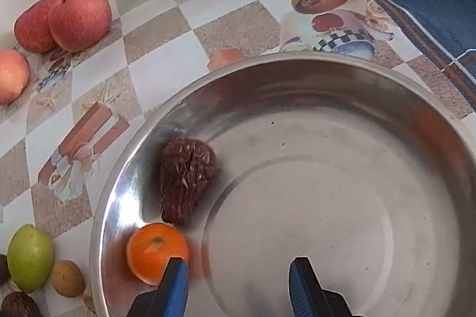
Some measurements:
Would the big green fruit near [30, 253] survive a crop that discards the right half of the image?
yes
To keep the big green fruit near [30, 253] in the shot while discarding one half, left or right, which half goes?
right
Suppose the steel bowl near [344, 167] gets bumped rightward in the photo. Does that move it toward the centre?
no
